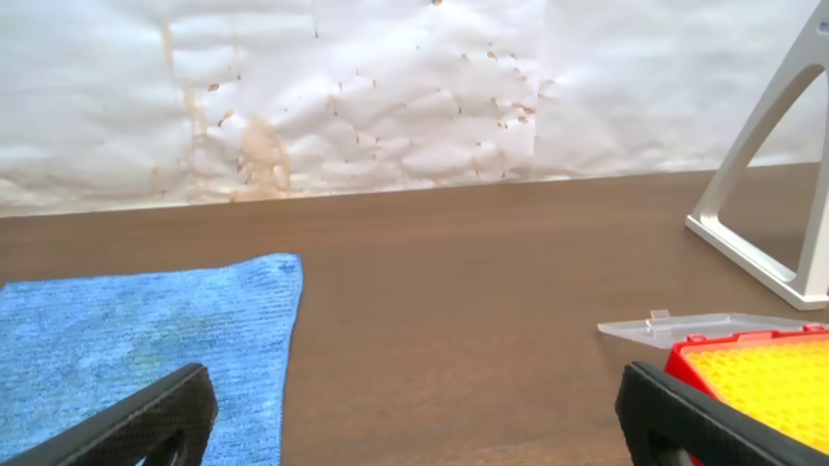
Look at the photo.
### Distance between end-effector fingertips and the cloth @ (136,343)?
approximately 34.4 centimetres

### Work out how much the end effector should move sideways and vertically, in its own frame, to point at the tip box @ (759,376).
right: 19.7 centimetres, down: 10.6 centimetres

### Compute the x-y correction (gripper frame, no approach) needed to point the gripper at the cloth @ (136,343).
left: 23.9 centimetres, down: 16.3 centimetres

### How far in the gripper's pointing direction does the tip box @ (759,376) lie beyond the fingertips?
approximately 12.1 centimetres

